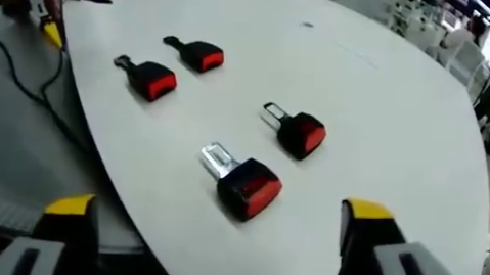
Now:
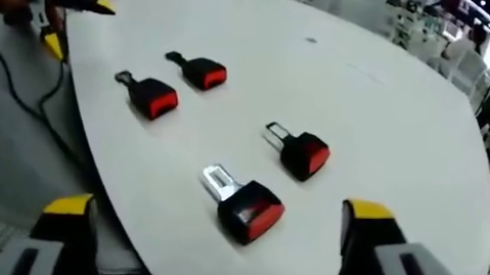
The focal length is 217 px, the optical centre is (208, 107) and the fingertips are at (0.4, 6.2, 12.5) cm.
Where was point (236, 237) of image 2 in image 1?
[235, 214]
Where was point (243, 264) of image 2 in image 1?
[243, 241]
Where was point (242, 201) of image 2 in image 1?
[241, 179]
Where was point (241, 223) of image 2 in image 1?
[240, 200]
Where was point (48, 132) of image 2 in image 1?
[50, 116]
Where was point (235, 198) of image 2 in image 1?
[234, 176]
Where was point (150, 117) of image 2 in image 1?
[149, 98]
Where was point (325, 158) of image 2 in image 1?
[322, 138]
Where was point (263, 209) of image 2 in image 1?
[261, 185]
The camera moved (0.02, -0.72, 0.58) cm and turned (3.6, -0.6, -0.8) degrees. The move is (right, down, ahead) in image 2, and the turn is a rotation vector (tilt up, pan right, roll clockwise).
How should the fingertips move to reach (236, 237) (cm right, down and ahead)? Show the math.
Same point in image 1: (235, 214)
Lens distortion: too large to triangulate
Estimated depth ~ 17.2 cm
Right of the camera ~ 2.6 cm
Down from the camera ~ 12.0 cm
From the fingertips = (right, down, depth) - fingertips = (2.6, 12.0, 17.2) - (0.4, 6.2, 12.5) = (2.2, 5.8, 4.7) cm
Would the fingertips close on that exact spot? no
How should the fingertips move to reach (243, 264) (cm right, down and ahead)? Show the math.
Same point in image 1: (243, 241)
Lens distortion: too large to triangulate
Estimated depth ~ 15.3 cm
Right of the camera ~ 3.1 cm
Down from the camera ~ 13.9 cm
From the fingertips = (right, down, depth) - fingertips = (3.1, 13.9, 15.3) - (0.4, 6.2, 12.5) = (2.7, 7.7, 2.8) cm
Would the fingertips close on that exact spot? no
